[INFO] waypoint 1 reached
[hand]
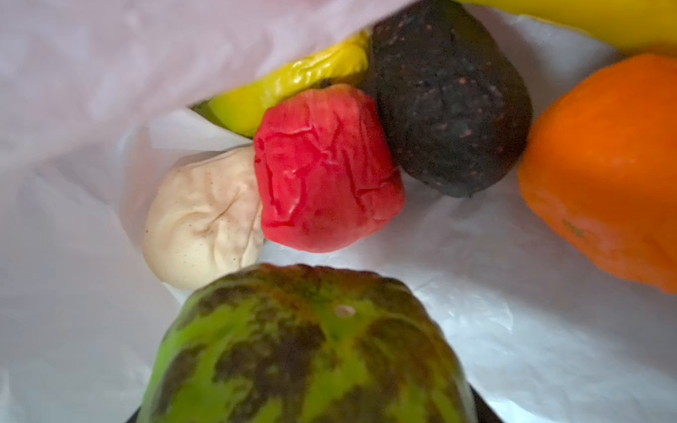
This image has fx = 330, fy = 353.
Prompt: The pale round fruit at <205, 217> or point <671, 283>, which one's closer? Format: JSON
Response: {"answer": "point <671, 283>"}

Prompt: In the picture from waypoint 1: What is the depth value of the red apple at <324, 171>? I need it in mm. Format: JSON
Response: {"answer_mm": 134}

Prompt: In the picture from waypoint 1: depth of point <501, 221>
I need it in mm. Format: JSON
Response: {"answer_mm": 170}

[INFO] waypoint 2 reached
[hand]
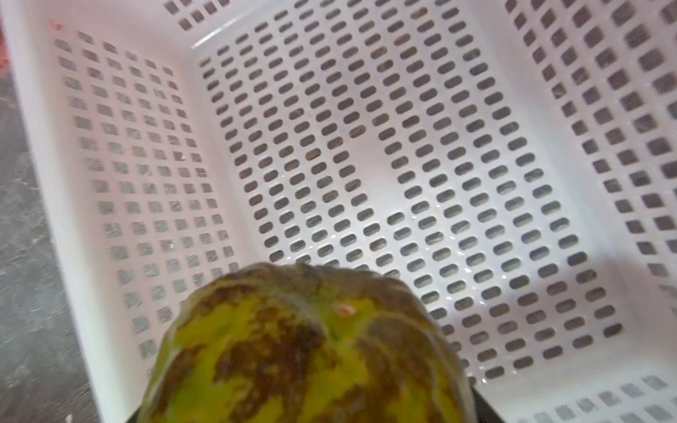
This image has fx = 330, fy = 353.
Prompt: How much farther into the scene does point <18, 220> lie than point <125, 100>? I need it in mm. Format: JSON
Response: {"answer_mm": 81}

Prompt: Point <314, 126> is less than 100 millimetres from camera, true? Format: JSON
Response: {"answer": false}

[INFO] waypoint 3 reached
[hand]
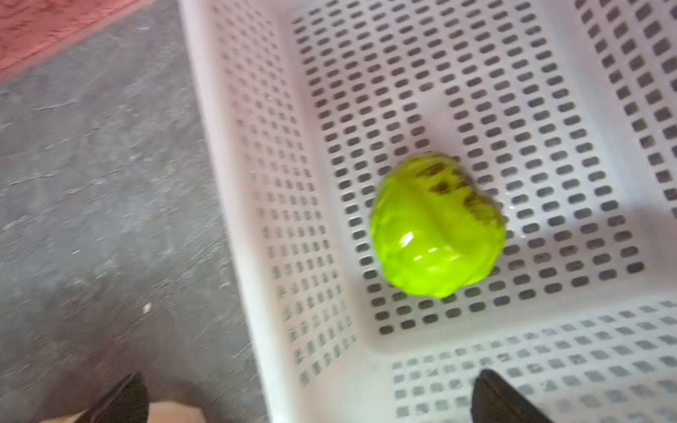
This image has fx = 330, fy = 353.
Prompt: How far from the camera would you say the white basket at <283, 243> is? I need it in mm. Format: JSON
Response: {"answer_mm": 190}

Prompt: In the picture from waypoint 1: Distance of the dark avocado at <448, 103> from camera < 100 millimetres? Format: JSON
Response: {"answer": false}

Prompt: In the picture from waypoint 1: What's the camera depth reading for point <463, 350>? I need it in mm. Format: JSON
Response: {"answer_mm": 175}

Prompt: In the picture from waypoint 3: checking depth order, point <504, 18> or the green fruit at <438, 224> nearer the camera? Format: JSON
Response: {"answer": "green fruit at <438, 224>"}

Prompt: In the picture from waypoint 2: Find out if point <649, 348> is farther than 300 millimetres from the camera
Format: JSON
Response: {"answer": false}

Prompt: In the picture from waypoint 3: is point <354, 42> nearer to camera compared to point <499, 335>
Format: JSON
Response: {"answer": false}

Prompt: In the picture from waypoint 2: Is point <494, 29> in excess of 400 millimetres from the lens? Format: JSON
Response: {"answer": false}

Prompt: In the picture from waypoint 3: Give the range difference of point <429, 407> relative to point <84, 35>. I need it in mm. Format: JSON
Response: {"answer_mm": -146}

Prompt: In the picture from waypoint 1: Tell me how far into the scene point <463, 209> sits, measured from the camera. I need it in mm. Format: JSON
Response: {"answer_mm": 175}

